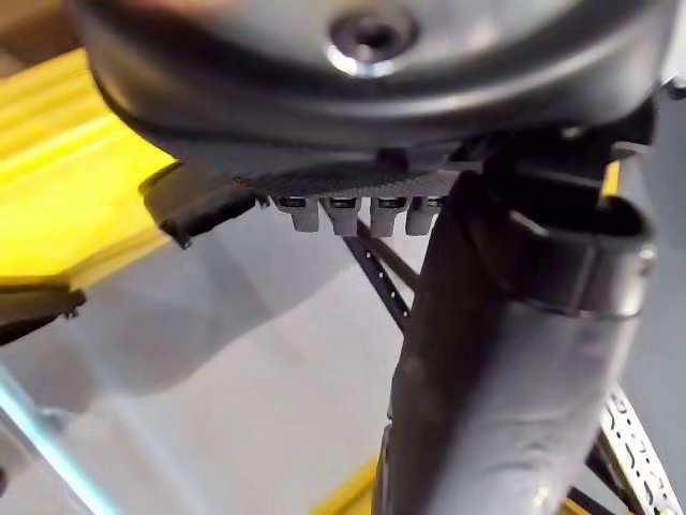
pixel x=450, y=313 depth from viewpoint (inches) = 2.1
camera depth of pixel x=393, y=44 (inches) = 1.6
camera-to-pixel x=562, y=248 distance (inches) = 1.6
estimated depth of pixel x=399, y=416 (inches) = 2.6
